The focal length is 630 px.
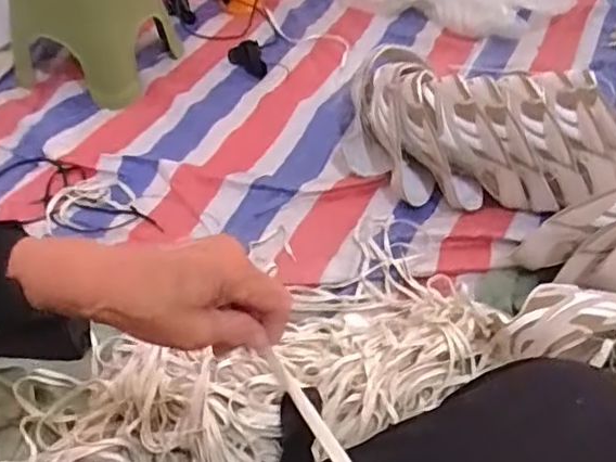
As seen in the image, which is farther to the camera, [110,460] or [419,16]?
[419,16]

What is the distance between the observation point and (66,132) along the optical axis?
1275 millimetres

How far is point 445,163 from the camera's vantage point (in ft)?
3.300

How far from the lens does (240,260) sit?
35.6 centimetres

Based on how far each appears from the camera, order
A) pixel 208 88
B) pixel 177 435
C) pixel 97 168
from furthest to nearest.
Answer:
pixel 208 88 > pixel 97 168 > pixel 177 435

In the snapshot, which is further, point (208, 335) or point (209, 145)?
point (209, 145)

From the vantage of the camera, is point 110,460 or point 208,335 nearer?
point 208,335

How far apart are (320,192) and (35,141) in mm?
595

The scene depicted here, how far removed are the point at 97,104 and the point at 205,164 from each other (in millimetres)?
415

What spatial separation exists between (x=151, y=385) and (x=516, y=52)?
1077 mm

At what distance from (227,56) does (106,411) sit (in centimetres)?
91.3

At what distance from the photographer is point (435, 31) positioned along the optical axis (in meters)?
1.553

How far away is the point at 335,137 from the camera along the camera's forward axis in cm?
121.9

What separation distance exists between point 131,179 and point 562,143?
2.464 ft

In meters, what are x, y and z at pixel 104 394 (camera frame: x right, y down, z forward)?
(-0.240, 0.193, 0.745)

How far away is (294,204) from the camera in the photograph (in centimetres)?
107.4

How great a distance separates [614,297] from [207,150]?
76.0 cm

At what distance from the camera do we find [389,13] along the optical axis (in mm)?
1539

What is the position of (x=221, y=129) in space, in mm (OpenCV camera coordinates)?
(-168, -198, 1230)

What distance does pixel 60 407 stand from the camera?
30.18 inches

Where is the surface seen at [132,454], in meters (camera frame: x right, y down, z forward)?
(-0.205, 0.262, 0.737)

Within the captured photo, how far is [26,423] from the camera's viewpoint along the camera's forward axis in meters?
0.754

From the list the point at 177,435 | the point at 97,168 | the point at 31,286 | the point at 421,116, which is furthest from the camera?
the point at 97,168
